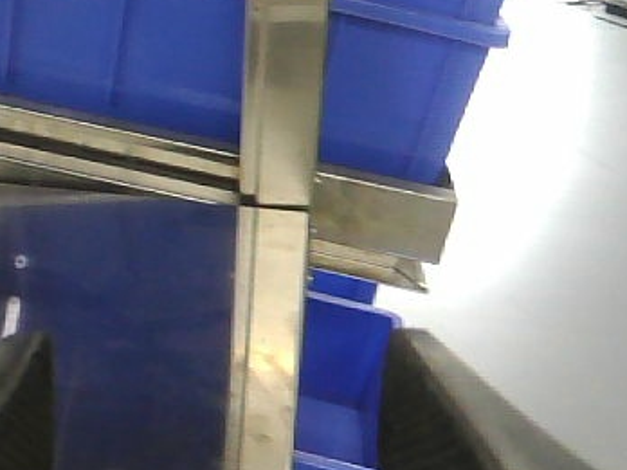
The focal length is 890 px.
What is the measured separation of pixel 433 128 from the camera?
2.750 ft

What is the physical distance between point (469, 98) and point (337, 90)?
11.6cm

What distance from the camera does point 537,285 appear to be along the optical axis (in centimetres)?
209.4

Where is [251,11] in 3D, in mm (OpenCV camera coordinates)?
(-48, -176, 693)

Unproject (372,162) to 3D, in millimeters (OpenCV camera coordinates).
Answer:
(55, -69, 857)

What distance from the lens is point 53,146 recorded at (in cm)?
79.4

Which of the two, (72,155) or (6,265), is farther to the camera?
(72,155)

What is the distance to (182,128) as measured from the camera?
840 mm

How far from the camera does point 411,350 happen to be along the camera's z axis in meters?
0.116

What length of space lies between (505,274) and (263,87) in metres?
1.499

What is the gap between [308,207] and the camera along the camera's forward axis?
769mm

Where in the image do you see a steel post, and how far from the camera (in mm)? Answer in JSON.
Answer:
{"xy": [283, 42], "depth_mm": 697}

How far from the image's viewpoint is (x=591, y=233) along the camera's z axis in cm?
231.4

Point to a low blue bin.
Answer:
(343,438)

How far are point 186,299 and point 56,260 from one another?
111 mm

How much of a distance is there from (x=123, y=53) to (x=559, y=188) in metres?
1.907

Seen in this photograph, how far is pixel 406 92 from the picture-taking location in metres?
0.820

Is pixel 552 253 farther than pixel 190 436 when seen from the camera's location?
Yes

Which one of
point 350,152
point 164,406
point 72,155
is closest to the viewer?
point 164,406
